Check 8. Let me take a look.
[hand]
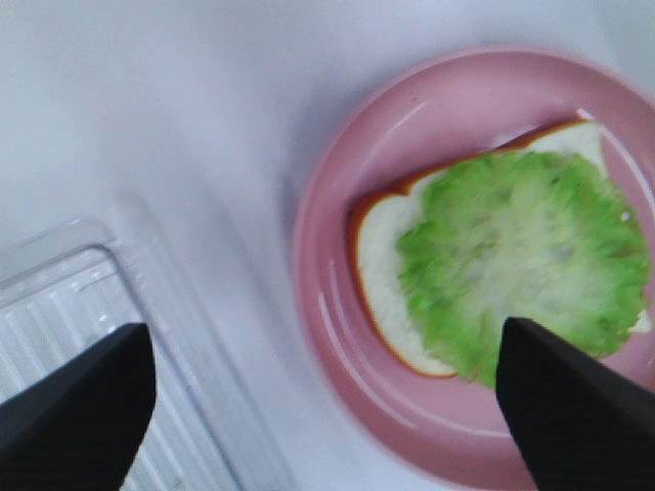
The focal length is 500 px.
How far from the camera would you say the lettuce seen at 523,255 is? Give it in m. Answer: 0.231m from the camera.
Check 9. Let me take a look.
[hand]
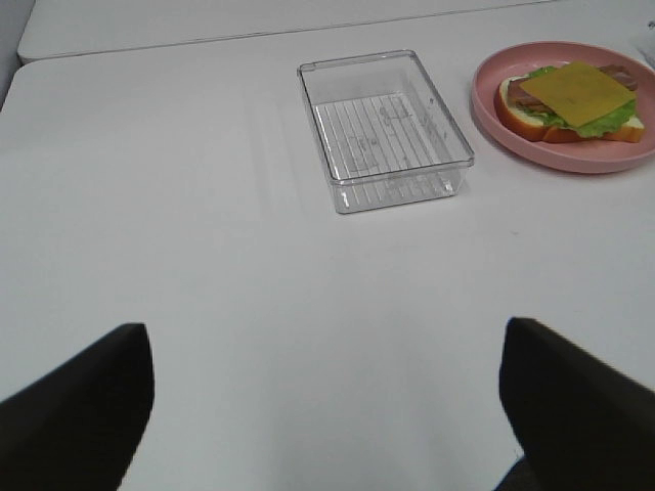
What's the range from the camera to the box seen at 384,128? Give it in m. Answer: Roughly 0.557m from the viewpoint.
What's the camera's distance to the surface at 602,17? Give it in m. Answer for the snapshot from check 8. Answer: Approximately 0.264m.
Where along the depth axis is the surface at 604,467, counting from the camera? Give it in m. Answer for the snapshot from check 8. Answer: It's roughly 0.081m from the lens.
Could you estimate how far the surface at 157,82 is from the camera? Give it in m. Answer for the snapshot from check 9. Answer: Close to 0.619m.
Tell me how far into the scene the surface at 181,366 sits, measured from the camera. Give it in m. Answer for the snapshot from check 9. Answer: Estimated at 0.379m.
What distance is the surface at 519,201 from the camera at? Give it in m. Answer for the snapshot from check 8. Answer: About 0.228m.
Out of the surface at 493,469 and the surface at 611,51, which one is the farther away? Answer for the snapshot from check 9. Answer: The surface at 611,51 lies farther out.
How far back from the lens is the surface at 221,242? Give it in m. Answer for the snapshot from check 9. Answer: Its depth is about 0.455m.
